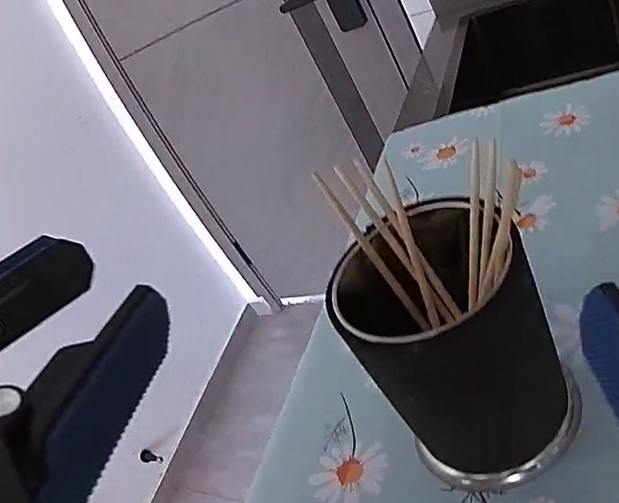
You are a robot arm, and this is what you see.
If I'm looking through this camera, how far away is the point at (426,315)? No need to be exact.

0.33 m

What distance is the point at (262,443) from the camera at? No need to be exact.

1.60 m

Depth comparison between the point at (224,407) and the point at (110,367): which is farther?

the point at (224,407)

